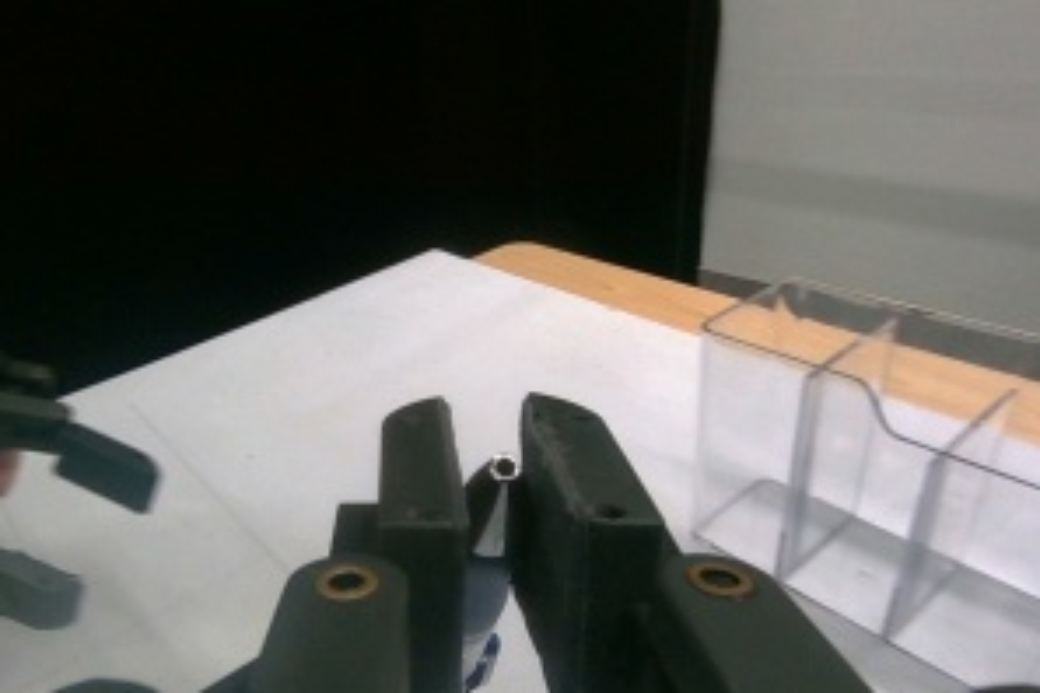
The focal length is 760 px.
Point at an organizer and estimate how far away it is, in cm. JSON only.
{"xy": [943, 505], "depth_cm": 22.8}
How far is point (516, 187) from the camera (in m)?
1.580
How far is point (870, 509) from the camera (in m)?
0.250
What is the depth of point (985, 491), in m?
0.216
